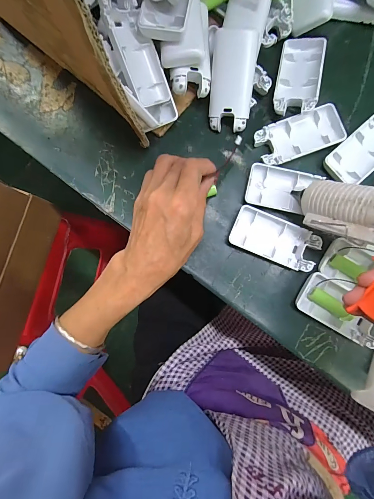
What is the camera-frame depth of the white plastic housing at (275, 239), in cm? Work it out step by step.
Edges: (231, 228), (316, 263)
True span across the view ≈ 10.0 cm
Span in pixels = √((316 − 231)² + (263 − 228)²) = 92 px
Focal length ≈ 280 px
Depth = focal length × true span ÷ span in pixels = 280 × 10.0 ÷ 92 = 30.4 cm
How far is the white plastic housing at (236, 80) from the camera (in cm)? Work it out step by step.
Edges: (241, 29), (234, 133)
True span across the view ≈ 11.1 cm
Span in pixels = √((241 − 234)² + (133 − 29)²) = 104 px
Depth = focal length × true span ÷ span in pixels = 280 × 11.1 ÷ 104 = 29.9 cm
